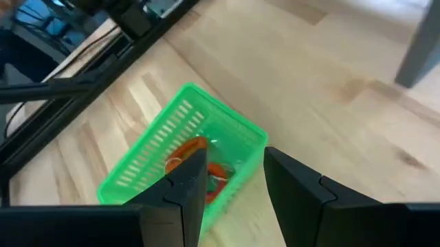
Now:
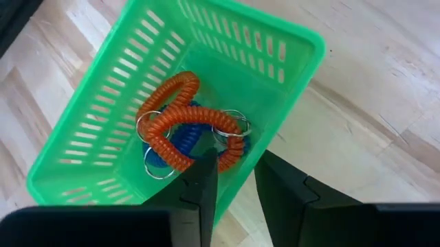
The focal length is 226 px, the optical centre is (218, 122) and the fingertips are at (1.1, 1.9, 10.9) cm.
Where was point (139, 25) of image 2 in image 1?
[178, 107]
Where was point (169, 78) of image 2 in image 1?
[190, 139]
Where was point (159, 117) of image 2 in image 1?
[179, 162]
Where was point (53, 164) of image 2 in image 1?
[113, 184]
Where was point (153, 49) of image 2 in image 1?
[184, 121]
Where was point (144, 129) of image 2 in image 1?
[168, 168]
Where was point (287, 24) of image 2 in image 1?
[250, 123]
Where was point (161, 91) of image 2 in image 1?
[184, 146]
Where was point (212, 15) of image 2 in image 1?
[218, 109]
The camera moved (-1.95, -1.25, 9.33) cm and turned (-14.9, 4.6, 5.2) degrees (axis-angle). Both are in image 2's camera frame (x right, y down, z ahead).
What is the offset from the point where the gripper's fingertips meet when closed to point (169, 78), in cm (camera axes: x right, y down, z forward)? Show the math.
Same point in image 1: (190, 139)
Lens distortion: small
Without the rotation = (190, 139) rotated by (14.9, -4.6, -5.2) degrees = (170, 83)
Shift in y = 83 − 78 = 5 px, too small to triangulate
Depth ≈ 16.6 cm
Right of the camera = (x − centre x) × depth / focal length = (169 − 218) × 16.6 / 226 = -3.6 cm
Down from the camera = (y − centre y) × depth / focal length = (78 − 122) × 16.6 / 226 = -3.2 cm
From the fingertips = (right, down, depth) − fingertips = (-3.6, -3.2, 16.6) − (1.1, 1.9, 10.9) = (-4.7, -5.1, 5.7) cm
Is that point where the fingertips would close? no
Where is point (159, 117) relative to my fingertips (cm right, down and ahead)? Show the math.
Same point in image 1: (179, 162)
Lens distortion: small
Without the rotation = (179, 162) rotated by (14.9, -4.6, -5.2) degrees = (162, 107)
Shift in y = 107 − 117 = -10 px
Pixels from centre = 107 − 122 = -15 px
Depth = (focal length × move down − pixels from centre × move ahead) / shift = (226 × (-1.25) − (-15) × 9.33) / (-10) = (-282.5 − (-139.95)) / (-10) = -142.55 / (-10) = 14.3 cm
Right of the camera = (x − centre x) × depth / focal length = (159 − 218) × 14.3 / 226 = -3.7 cm
Down from the camera = (y − centre y) × depth / focal length = (117 − 122) × 14.3 / 226 = -0.3 cm
From the fingertips = (right, down, depth) − fingertips = (-3.7, -0.3, 14.3) − (1.1, 1.9, 10.9) = (-4.8, -2.2, 3.4) cm
Is that point where the fingertips would close? no
